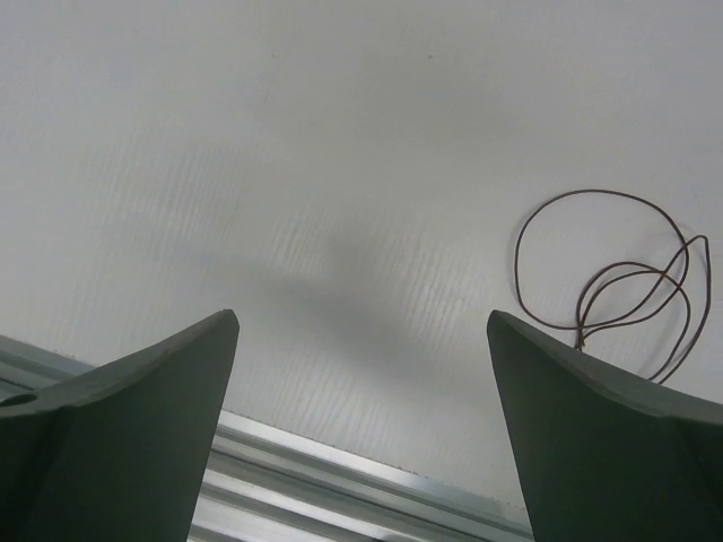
From the camera's point of view, is the bare table located at (338,137) or pixel (23,509) farther away?
[a] pixel (23,509) [b] the bare table located at (338,137)
Answer: b
what's the real distance the bare table located at (338,137) to pixel (456,405)
[a] 12 centimetres [b] 31 centimetres [c] 19 centimetres [d] 8 centimetres
Answer: c
From the camera, how far is pixel (472,303)?
[a] 20 centimetres [b] 59 centimetres [c] 41 centimetres [d] 29 centimetres
Answer: d
Depth to pixel (456,405), please.
[a] 6 centimetres [b] 64 centimetres [c] 29 centimetres [d] 13 centimetres
Answer: c
Can you tell me which is farther away, pixel (111,426) or pixel (382,238)?
[a] pixel (382,238) [b] pixel (111,426)
Answer: a
Say the depth of pixel (438,382).
[a] 49 centimetres [b] 29 centimetres [c] 17 centimetres
Answer: b
What's the depth of pixel (166,335) in this frame?
[a] 28 centimetres [b] 59 centimetres [c] 124 centimetres [d] 259 centimetres
Answer: a
